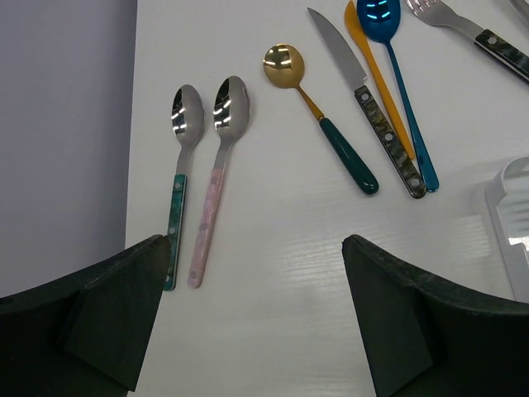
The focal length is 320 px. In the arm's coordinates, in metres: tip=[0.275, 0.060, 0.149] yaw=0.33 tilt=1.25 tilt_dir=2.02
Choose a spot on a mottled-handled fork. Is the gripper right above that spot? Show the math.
Mottled-handled fork: pixel (434, 12)
Going straight down, the gripper lands at: (315, 273)
Offset right in the image ≈ 0.130 m
Offset up in the image ≈ 0.234 m
Image right, in the arm's axes = (cos(yaw), sin(yaw)) = (cos(0.33), sin(0.33)) = (0.946, 0.324)
Image up, in the arm's axes = (-sin(yaw), cos(yaw)) = (-0.324, 0.946)
Move = offset right × image right + offset up × image up = 0.130 × (0.946, 0.324) + 0.234 × (-0.324, 0.946) = (0.047, 0.263) m
Target = tip + move = (0.275, 0.060) + (0.047, 0.263) = (0.322, 0.323) m
Distance to move = √(0.047² + 0.263²) = 0.267 m
Lined up (within 0.02 m)? 0.267 ≥ 0.02, so no
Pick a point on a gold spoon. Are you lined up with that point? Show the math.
Gold spoon: pixel (283, 65)
Going straight down, the gripper lands at: (315, 273)
Offset right in the image ≈ -0.014 m
Offset up in the image ≈ 0.200 m
Image right, in the arm's axes = (cos(yaw), sin(yaw)) = (cos(0.33), sin(0.33)) = (0.946, 0.324)
Image up, in the arm's axes = (-sin(yaw), cos(yaw)) = (-0.324, 0.946)
Move = offset right × image right + offset up × image up = -0.014 × (0.946, 0.324) + 0.200 × (-0.324, 0.946) = (-0.078, 0.185) m
Target = tip + move = (0.275, 0.060) + (-0.078, 0.185) = (0.197, 0.245) m
Distance to move = √((-0.078)² + 0.185²) = 0.201 m
Lined up (within 0.02 m)? 0.201 ≥ 0.02, so no
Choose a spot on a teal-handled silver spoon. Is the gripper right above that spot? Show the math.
Teal-handled silver spoon: pixel (188, 119)
Going straight down, the gripper lands at: (315, 273)
Offset right in the image ≈ -0.117 m
Offset up in the image ≈ 0.158 m
Image right, in the arm's axes = (cos(yaw), sin(yaw)) = (cos(0.33), sin(0.33)) = (0.946, 0.324)
Image up, in the arm's axes = (-sin(yaw), cos(yaw)) = (-0.324, 0.946)
Move = offset right × image right + offset up × image up = -0.117 × (0.946, 0.324) + 0.158 × (-0.324, 0.946) = (-0.162, 0.112) m
Target = tip + move = (0.275, 0.060) + (-0.162, 0.112) = (0.113, 0.172) m
Distance to move = √((-0.162)² + 0.112²) = 0.197 m
Lined up (within 0.02 m)? 0.197 ≥ 0.02, so no
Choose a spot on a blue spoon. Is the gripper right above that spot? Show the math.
Blue spoon: pixel (378, 16)
Going straight down, the gripper lands at: (315, 273)
Offset right in the image ≈ 0.079 m
Offset up in the image ≈ 0.232 m
Image right, in the arm's axes = (cos(yaw), sin(yaw)) = (cos(0.33), sin(0.33)) = (0.946, 0.324)
Image up, in the arm's axes = (-sin(yaw), cos(yaw)) = (-0.324, 0.946)
Move = offset right × image right + offset up × image up = 0.079 × (0.946, 0.324) + 0.232 × (-0.324, 0.946) = (0.000, 0.245) m
Target = tip + move = (0.275, 0.060) + (0.000, 0.245) = (0.275, 0.305) m
Distance to move = √(0.000² + 0.245²) = 0.245 m
Lined up (within 0.02 m)? 0.245 ≥ 0.02, so no
